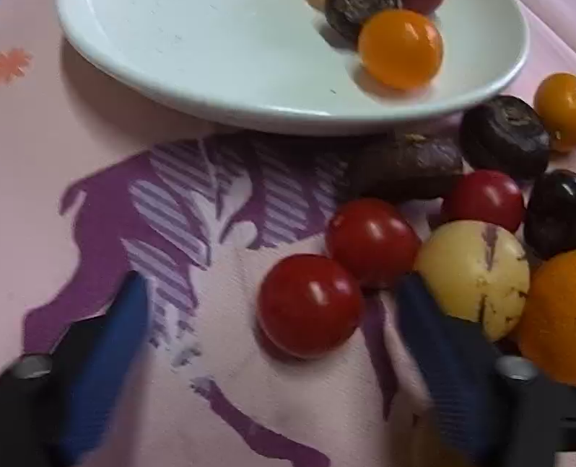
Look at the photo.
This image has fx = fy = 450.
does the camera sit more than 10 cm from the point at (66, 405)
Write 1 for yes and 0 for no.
0
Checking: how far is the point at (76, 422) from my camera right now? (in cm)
approx. 6.6 cm
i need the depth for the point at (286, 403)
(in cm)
approx. 12.8 cm
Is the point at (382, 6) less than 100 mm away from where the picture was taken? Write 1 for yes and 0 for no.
0
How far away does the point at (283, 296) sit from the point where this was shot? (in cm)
approx. 12.3 cm
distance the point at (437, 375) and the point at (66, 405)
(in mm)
approx. 73 mm
